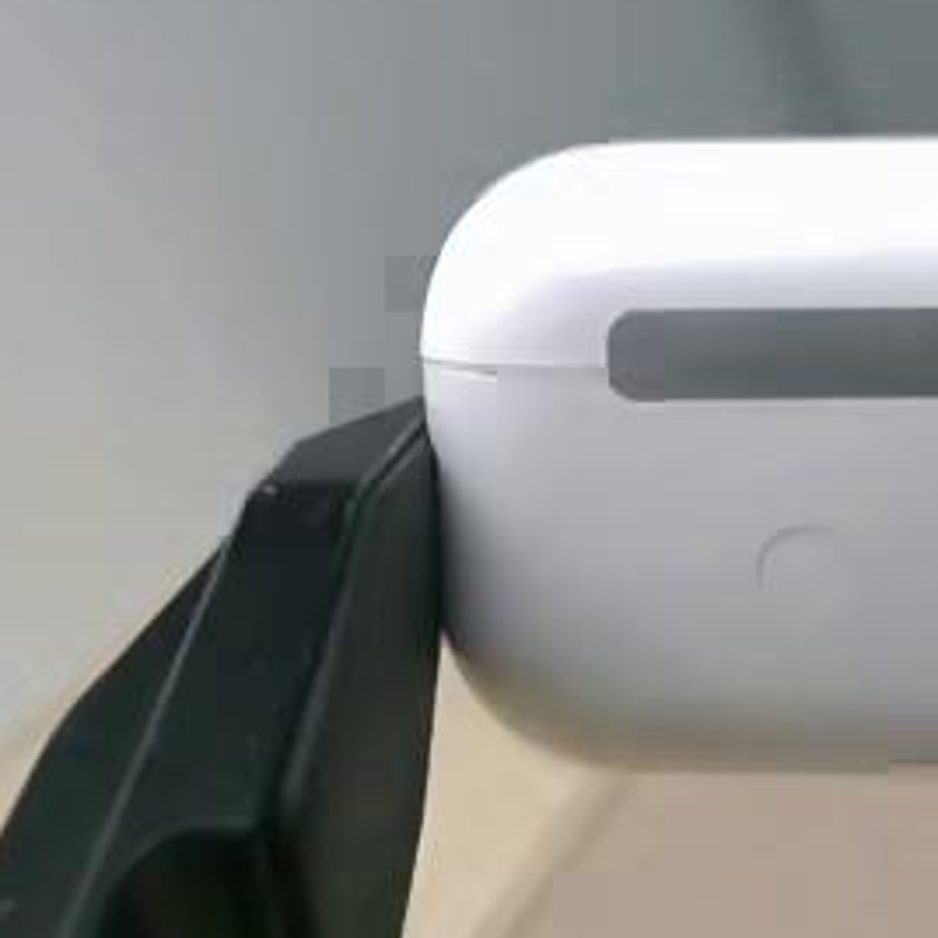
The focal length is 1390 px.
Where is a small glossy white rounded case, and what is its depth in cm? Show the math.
Pixel: (799, 418)
Edges: (801, 141), (801, 768)
Span in the image = 768 - 141 = 627 px
True span ≈ 4.1 cm
Distance = focal length × true span / span in the image = 1390 × 4.1 / 627 = 9.1 cm
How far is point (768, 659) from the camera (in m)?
0.089
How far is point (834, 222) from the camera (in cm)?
8.4
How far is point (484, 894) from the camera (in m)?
0.431
